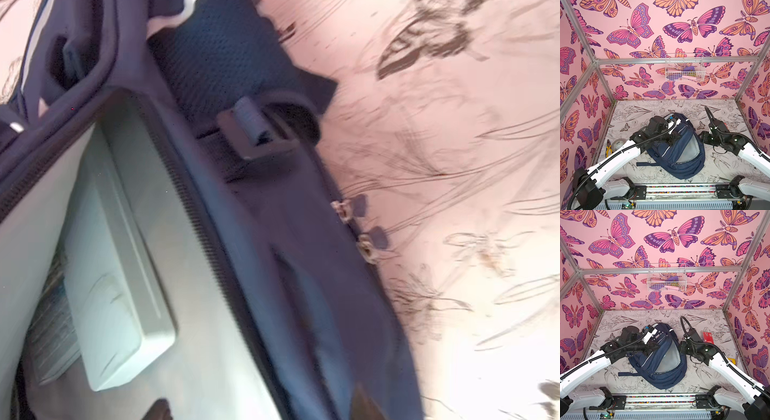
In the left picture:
What distance is there between the flat pale grey case near (116, 289) and pixel (151, 294)?
0.020 m
Measure how far pixel (26, 187) and pixel (169, 33) are from each other.
0.116 m
So how far away from us is the flat pale grey case near (116, 289) in this picture?
0.202 m
What's the camera's distance to pixel (479, 120)?
0.240 m
Work out how far pixel (463, 261) is from pixel (440, 389).
0.076 m
Tell me the distance from the camera to pixel (26, 187).
0.127 m
If I'm looking through this camera, how far away is pixel (440, 389)?
0.232 m
depth of pixel (13, 196)
0.123 m
